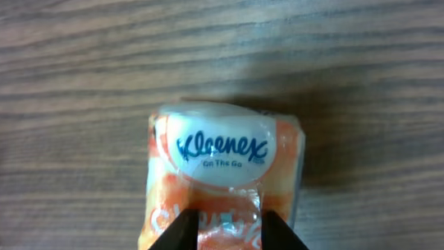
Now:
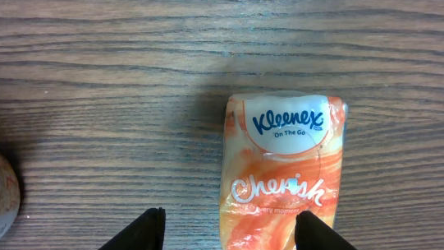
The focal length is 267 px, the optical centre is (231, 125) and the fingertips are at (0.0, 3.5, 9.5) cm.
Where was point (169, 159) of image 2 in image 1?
[117, 188]
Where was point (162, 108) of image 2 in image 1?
[99, 135]
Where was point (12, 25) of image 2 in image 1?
out of view
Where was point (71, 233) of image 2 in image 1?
out of view
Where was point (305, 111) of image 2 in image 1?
[245, 137]
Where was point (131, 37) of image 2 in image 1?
[57, 59]
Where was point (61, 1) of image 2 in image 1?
out of view
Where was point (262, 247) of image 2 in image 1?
out of view
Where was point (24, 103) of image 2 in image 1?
out of view
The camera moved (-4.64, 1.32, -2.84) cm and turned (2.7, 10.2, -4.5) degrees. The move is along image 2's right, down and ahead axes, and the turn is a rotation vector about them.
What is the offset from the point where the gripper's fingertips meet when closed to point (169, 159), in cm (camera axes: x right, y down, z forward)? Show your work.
Same point in image 1: (117, 188)
Lens distortion: small
Without the rotation = (117, 188) rotated by (-2.7, -10.2, 4.5) degrees = (48, 196)
Disparity in x = 48 - 169 = -121 px
Pixels from centre = 48 - 231 = -183 px
Depth = (focal length * move right - pixels from centre * move ahead) / disparity = (267 * (-4.64) - (-183) * (-2.84)) / (-121) = (-1238.88 - 519.72) / (-121) = -1758.6 / (-121) = 14.5 cm
Right of the camera = (x - centre x) * depth / focal length = (169 - 231) * 14.5 / 267 = -3.4 cm
Down from the camera = (y - centre y) * depth / focal length = (159 - 125) * 14.5 / 267 = 1.8 cm
From the fingertips = (right, down, depth) - fingertips = (-3.4, 1.8, 14.5) - (0.0, 3.5, 9.5) = (-3.4, -1.7, 5.0) cm
Would the fingertips close on that exact spot? no
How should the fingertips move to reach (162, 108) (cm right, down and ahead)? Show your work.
Same point in image 1: (99, 135)
Lens distortion: small
Without the rotation = (99, 135) rotated by (-2.7, -10.2, 4.5) degrees = (32, 136)
Disparity in x = 32 - 162 = -130 px
Pixels from centre = 32 - 231 = -199 px
Depth = (focal length * move right - pixels from centre * move ahead) / disparity = (267 * (-4.64) - (-199) * (-2.84)) / (-130) = (-1238.88 - 565.16) / (-130) = -1804.04 / (-130) = 13.9 cm
Right of the camera = (x - centre x) * depth / focal length = (162 - 231) * 13.9 / 267 = -3.6 cm
Down from the camera = (y - centre y) * depth / focal length = (108 - 125) * 13.9 / 267 = -0.9 cm
From the fingertips = (right, down, depth) - fingertips = (-3.6, -0.9, 13.9) - (0.0, 3.5, 9.5) = (-3.6, -4.4, 4.4) cm
Would the fingertips close on that exact spot? no
